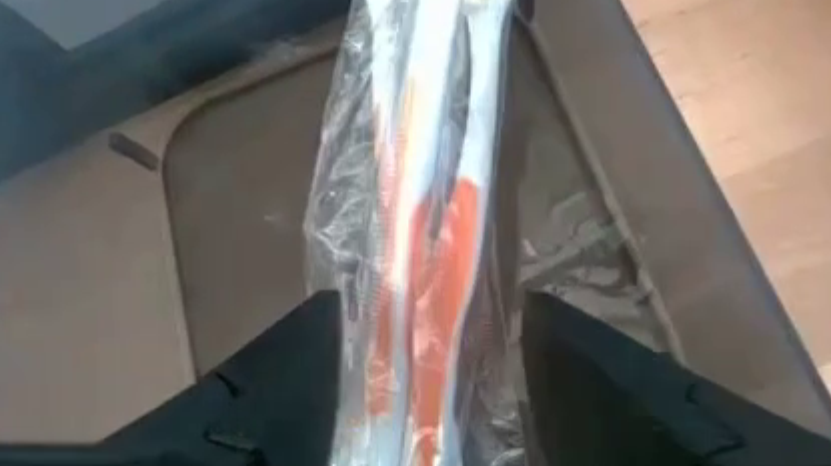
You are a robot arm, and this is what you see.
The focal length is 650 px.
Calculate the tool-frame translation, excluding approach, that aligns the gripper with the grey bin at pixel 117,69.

8.6 centimeters to the left, then 2.8 centimeters up

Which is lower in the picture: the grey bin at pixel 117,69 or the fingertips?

the fingertips

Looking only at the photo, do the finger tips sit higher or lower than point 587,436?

higher

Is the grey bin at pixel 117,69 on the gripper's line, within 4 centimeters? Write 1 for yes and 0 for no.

0

